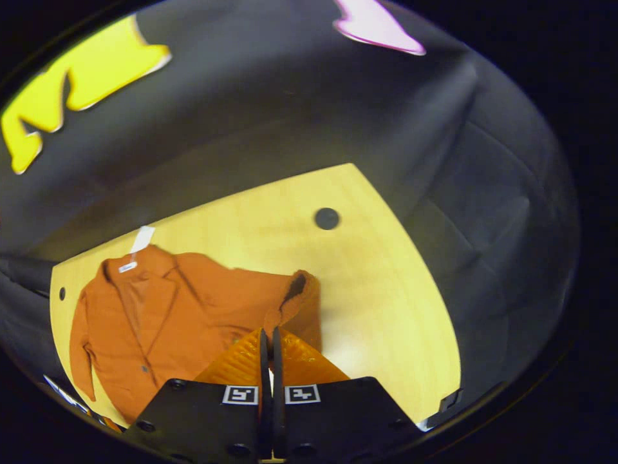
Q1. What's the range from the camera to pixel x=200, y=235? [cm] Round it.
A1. 39 cm

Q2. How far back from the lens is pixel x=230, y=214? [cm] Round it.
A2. 42 cm

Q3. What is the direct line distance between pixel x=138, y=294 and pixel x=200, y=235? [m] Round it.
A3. 0.20 m

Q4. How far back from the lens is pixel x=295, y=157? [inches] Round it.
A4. 16 in

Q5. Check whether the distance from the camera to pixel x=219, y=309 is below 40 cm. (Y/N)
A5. Y

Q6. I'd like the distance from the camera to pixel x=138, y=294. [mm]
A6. 296 mm

